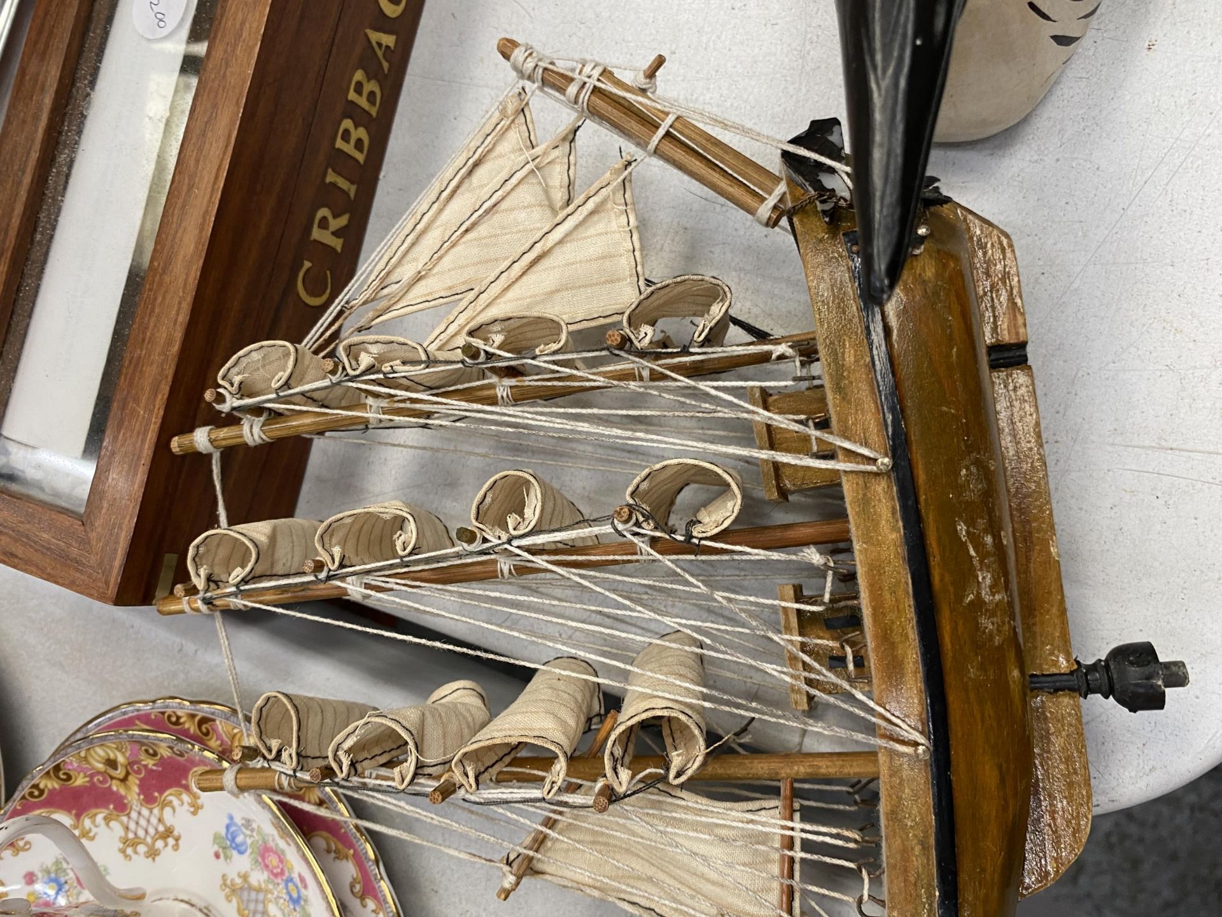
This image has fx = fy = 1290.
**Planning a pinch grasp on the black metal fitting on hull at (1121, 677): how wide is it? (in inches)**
Approx. 0.7 inches.

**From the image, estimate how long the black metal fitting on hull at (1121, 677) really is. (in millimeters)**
Approx. 44 millimeters.

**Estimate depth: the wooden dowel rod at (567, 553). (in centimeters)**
Approx. 42.5 centimeters.

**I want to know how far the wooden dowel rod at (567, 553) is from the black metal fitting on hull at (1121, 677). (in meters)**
Approx. 0.172 meters.

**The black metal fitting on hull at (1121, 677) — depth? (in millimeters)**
Approx. 364 millimeters.

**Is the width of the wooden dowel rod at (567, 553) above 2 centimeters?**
No.

